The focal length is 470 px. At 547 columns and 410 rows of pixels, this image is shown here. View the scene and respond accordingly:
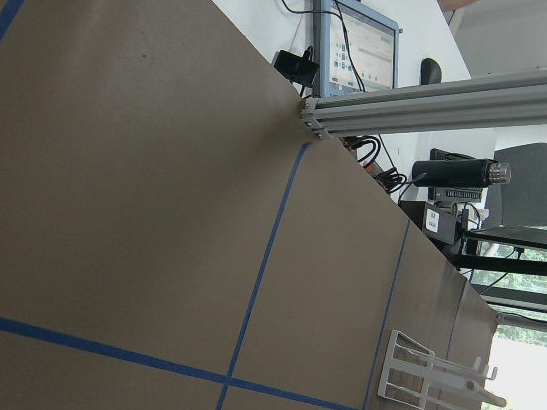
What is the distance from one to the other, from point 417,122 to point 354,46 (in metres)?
0.409

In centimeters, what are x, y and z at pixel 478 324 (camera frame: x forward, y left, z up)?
(140.3, -61.7, -36.0)

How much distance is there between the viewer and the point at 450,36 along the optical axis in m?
1.393

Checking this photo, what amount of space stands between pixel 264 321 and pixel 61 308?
29.1cm

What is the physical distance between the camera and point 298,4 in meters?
0.833

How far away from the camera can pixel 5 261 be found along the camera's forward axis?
382 millimetres

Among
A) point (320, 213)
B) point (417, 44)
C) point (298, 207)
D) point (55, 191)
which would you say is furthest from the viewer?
point (417, 44)

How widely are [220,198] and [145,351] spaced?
193 millimetres

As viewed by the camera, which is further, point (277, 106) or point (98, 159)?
point (277, 106)

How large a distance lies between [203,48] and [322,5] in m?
0.397

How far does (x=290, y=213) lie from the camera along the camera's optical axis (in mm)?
674

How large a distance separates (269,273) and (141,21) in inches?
13.90

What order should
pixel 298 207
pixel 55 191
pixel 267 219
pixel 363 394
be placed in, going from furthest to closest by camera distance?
1. pixel 363 394
2. pixel 298 207
3. pixel 267 219
4. pixel 55 191

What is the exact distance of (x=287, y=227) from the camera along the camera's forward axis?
2.195ft

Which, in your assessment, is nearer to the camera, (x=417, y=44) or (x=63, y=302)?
(x=63, y=302)

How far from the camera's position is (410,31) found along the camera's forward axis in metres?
1.180

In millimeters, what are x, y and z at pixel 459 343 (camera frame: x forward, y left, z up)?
(1273, -508, -379)

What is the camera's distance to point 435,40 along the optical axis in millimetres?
1308

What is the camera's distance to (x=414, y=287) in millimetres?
1025

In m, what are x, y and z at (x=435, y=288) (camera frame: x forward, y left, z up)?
(1.120, -0.389, -0.201)

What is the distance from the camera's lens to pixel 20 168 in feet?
1.274

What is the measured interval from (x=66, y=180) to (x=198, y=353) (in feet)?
0.841

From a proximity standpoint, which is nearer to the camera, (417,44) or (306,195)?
(306,195)
